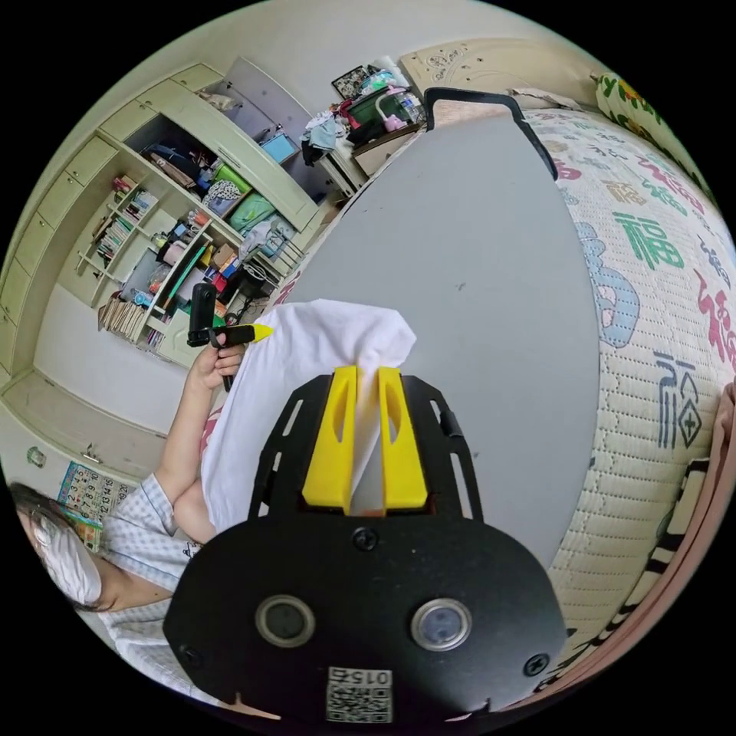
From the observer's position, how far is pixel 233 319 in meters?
2.695

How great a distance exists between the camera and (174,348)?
5.682 feet

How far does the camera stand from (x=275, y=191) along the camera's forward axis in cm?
194.2

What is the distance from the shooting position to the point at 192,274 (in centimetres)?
191.1

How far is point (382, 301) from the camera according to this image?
269 mm

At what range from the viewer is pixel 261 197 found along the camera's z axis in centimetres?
190.3

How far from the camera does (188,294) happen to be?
1.910 m
